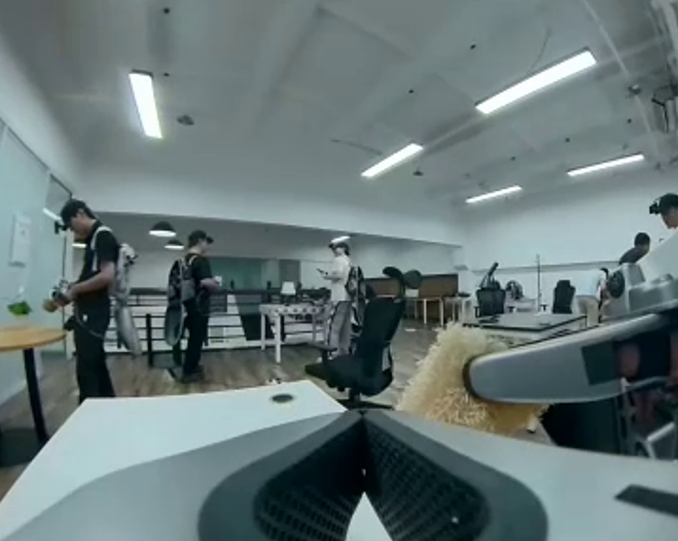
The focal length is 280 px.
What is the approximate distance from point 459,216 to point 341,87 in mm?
4828

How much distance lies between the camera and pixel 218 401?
65.1 centimetres

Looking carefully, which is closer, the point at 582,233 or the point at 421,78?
the point at 421,78

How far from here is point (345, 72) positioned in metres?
3.228

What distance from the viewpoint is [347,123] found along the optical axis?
13.971ft

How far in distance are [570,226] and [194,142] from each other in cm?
720.6

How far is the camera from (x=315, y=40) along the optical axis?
274.3cm

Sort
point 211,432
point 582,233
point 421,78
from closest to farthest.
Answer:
1. point 211,432
2. point 421,78
3. point 582,233

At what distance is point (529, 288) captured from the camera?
5519mm

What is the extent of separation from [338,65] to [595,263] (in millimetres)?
5622

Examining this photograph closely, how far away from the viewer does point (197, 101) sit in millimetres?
3580

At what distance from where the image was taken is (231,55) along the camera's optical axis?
2.888 metres

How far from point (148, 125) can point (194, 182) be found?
1713mm

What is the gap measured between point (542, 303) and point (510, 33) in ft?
16.944

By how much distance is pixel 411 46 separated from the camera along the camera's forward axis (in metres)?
2.704

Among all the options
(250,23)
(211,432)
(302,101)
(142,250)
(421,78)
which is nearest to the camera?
(211,432)

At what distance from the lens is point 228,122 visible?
4127mm

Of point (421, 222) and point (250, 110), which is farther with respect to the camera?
point (421, 222)

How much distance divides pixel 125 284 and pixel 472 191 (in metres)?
6.443

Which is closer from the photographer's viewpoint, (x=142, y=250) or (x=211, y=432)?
(x=211, y=432)

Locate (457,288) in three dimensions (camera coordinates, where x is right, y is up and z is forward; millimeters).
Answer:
(2641, -405, 6069)

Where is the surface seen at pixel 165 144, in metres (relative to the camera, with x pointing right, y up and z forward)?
(-2.857, 2.052, 4.123)

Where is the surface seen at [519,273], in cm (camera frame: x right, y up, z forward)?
(401.1, -6.4, 567.2)
